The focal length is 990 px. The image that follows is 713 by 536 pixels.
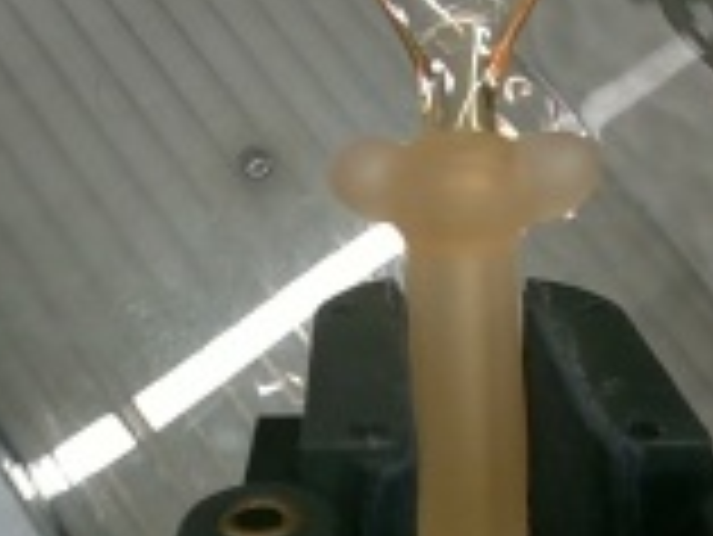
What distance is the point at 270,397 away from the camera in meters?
0.217

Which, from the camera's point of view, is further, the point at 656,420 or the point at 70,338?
the point at 70,338

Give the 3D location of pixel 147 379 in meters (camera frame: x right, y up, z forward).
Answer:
(-0.045, -0.024, 0.216)

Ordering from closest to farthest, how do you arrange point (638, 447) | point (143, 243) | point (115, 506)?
1. point (638, 447)
2. point (115, 506)
3. point (143, 243)

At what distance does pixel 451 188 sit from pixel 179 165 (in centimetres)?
16.0

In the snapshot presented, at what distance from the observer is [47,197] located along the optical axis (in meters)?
0.228

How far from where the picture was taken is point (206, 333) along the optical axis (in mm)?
221

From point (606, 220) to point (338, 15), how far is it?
8.5 centimetres

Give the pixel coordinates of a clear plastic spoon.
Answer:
(460,179)

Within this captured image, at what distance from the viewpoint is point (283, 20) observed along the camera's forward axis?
0.821 ft

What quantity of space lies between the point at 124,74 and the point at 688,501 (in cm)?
19.8

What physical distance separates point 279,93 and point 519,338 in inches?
6.49

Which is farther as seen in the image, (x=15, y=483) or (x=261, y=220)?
(x=261, y=220)

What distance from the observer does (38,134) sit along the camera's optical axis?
0.765ft

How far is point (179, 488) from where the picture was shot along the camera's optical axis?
0.209 m

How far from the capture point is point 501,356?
0.086 metres

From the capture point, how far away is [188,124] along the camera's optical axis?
0.781 ft

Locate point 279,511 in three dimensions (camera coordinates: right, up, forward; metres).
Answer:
(-0.006, -0.018, 0.071)
